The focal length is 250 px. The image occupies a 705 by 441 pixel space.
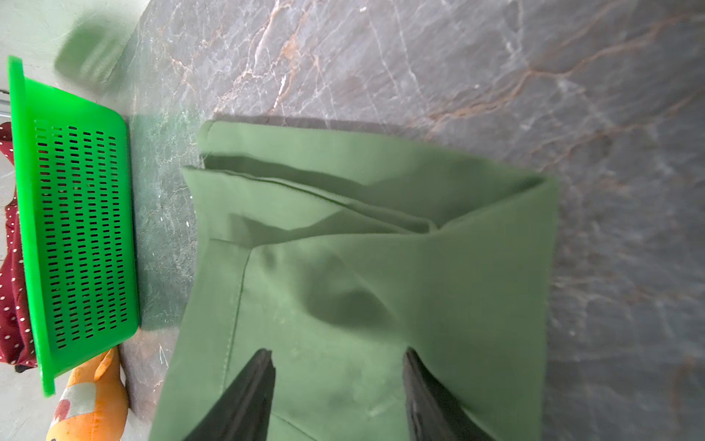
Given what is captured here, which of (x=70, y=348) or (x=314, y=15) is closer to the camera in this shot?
(x=314, y=15)

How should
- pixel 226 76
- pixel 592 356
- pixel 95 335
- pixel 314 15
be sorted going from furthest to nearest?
pixel 95 335
pixel 226 76
pixel 314 15
pixel 592 356

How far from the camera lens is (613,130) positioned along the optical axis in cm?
6.4

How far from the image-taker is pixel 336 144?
11.8cm

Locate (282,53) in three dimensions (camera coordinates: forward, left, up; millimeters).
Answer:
(139, 32, 88)

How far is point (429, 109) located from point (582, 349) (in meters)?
0.085

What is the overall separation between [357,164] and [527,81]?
64mm

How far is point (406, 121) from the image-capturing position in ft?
0.322

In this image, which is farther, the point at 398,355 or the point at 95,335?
the point at 95,335

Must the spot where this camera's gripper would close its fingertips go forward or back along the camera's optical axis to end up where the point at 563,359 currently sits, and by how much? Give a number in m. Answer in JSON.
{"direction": "back", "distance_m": 0.022}

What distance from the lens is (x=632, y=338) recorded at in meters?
0.065

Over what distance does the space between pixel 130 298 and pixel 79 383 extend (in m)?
0.233

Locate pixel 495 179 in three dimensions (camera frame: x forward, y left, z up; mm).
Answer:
(80, -51, 12)

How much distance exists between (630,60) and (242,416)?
131 mm

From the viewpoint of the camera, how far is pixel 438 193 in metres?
0.092

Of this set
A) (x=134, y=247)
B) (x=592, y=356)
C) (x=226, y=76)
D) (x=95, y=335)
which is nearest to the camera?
(x=592, y=356)

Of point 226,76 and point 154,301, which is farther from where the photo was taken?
point 154,301

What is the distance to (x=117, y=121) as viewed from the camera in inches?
12.66

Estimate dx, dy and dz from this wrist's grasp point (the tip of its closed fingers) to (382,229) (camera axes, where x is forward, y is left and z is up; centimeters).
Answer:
(0.8, -1.7, 4.7)

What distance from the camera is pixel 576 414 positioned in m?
0.072

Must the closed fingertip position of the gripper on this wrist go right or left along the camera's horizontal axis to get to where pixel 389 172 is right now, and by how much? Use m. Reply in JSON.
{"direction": "right", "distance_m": 0.020}

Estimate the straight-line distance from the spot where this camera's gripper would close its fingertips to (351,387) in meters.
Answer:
0.035

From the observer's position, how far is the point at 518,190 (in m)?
0.077

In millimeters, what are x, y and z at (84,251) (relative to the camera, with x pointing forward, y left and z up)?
(299, 309, -35)

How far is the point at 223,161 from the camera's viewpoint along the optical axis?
180mm

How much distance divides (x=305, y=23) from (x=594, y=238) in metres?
0.145

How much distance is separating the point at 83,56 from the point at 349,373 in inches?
21.86
